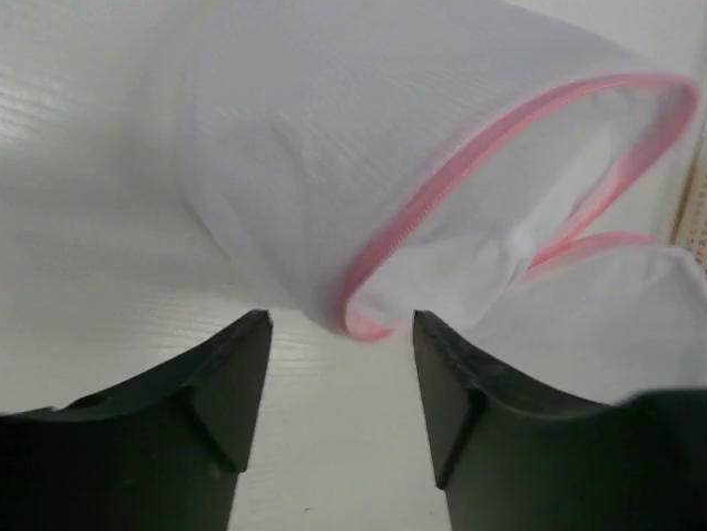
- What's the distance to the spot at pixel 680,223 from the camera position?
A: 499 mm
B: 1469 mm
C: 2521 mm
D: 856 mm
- A
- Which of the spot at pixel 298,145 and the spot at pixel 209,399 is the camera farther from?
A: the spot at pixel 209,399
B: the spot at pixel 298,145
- B
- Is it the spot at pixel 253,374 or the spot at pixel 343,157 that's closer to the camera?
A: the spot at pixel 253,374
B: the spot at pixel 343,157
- A
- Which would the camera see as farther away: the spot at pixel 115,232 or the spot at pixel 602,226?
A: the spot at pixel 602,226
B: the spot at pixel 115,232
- A
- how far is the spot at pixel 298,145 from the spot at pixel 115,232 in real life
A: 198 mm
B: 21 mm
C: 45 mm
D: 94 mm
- D
